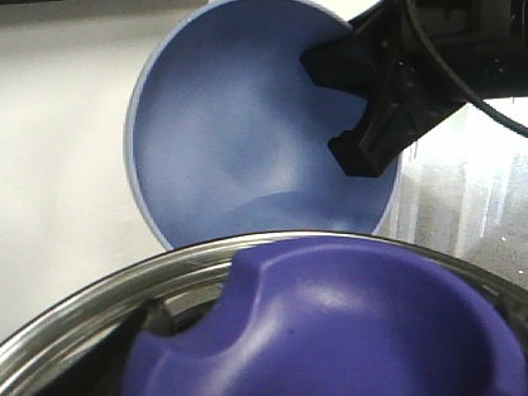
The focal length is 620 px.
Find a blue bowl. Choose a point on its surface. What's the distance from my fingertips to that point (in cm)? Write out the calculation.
Where the fingertips would meet: at (323, 346), depth ≈ 11.6 cm
Blue bowl: at (348, 371), depth ≈ 8.9 cm
Forward = object depth - fingertip depth = 8.9 - 11.6 = -2.7 cm
Right of the fingertips ≈ 0.4 cm
Down from the fingertips ≈ -0.4 cm
Straight-line distance = √(forward² + right² + down²) = √((-2.7)² + 0.4² + (-0.4)²) = 2.8 cm
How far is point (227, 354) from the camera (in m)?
0.085
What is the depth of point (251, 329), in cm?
8.9
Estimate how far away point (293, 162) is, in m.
0.354
